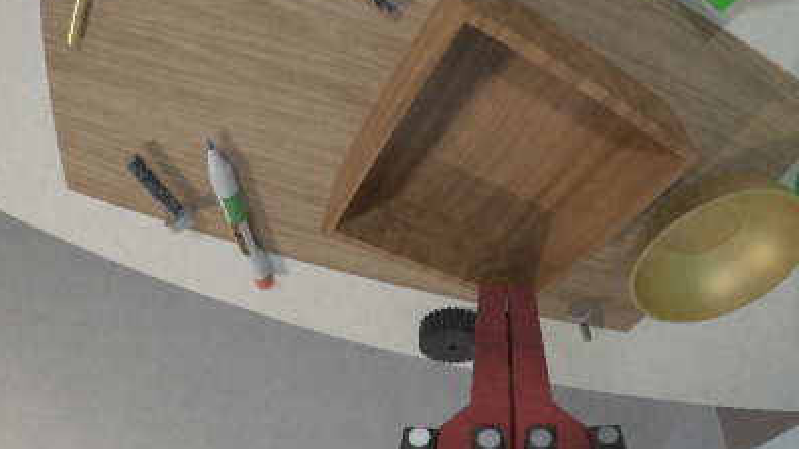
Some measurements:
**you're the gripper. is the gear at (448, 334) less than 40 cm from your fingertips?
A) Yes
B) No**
A

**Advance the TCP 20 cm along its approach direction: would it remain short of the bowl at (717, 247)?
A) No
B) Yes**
A

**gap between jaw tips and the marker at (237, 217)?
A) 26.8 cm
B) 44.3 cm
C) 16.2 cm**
C

